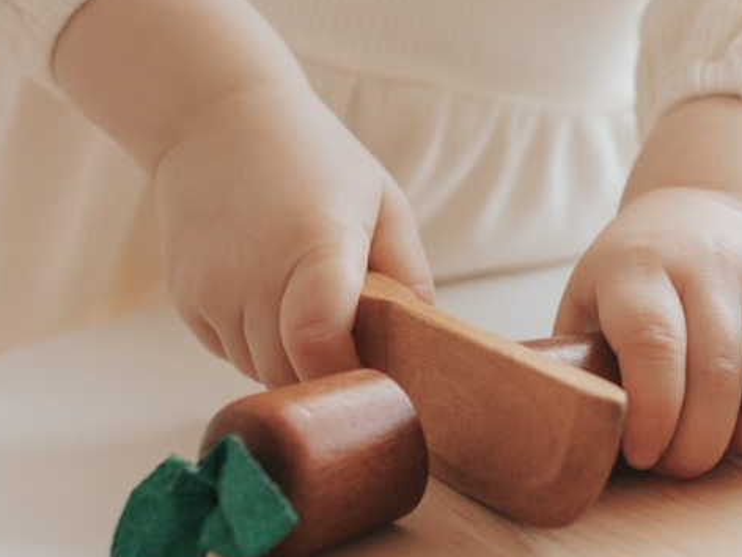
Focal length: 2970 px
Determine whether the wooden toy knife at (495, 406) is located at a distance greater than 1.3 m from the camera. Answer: No
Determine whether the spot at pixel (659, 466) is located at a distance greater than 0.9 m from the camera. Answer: No
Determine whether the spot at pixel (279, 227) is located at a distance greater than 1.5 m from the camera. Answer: No
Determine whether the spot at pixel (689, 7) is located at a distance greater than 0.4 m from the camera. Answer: Yes
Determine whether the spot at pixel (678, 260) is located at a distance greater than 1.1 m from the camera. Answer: No
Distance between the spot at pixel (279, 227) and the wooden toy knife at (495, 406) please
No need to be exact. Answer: Approximately 4 in.
